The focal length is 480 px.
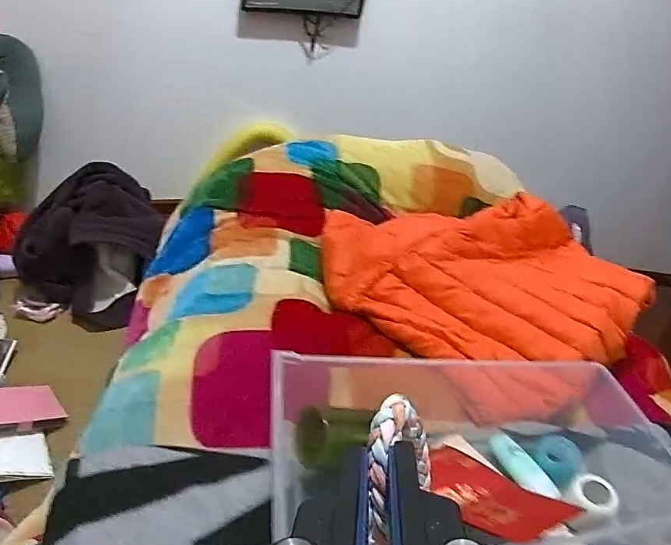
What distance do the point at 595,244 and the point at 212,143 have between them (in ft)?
5.767

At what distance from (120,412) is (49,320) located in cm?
52.3

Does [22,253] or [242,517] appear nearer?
[242,517]

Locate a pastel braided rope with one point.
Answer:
(385, 471)

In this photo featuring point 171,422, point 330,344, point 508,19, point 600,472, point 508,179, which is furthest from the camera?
point 508,19

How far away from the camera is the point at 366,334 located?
0.595 m

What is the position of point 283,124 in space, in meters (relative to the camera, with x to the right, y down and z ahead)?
(-0.193, -0.542, 1.694)

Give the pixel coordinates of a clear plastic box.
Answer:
(630, 425)

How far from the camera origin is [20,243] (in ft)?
2.690

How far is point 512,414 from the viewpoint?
0.346m

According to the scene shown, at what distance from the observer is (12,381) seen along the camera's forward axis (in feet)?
2.252

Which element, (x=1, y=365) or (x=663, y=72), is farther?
(x=663, y=72)

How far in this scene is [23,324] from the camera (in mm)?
832

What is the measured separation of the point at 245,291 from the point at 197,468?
15.16 inches

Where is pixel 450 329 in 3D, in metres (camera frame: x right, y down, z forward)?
(0.142, 0.070, 0.582)

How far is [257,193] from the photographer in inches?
33.16

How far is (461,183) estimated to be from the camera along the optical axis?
3.108 ft

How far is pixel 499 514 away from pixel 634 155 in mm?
2164

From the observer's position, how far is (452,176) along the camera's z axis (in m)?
0.943
